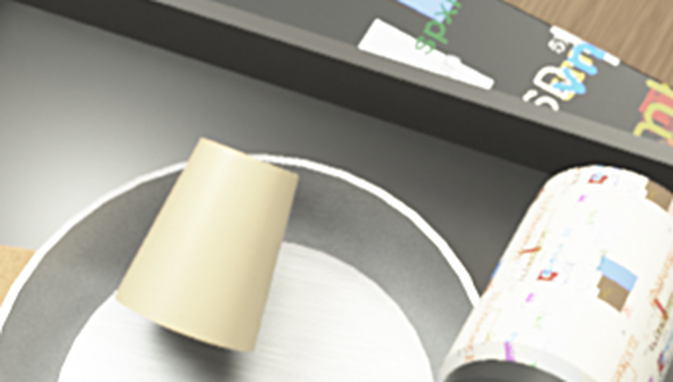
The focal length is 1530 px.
Q: what is distance of the cup near (214, 248) to the camera
Reply in plain English.
A: About 0.71 meters.
Q: what is distance of the spot at (474, 103) to the camera
Reply in plain English.
A: About 0.76 meters.
Q: what is distance of the spot at (539, 4) to the camera
Reply in plain English.
A: About 1.75 meters.
Q: what is distance of the spot at (115, 119) to the camera
Reply in plain English.
A: About 0.85 meters.
Q: what is distance of the spot at (210, 6) to the camera
Reply in plain English.
A: About 0.79 meters.
Q: what is distance of the spot at (371, 212) to the camera
Reply in plain English.
A: About 0.77 meters.
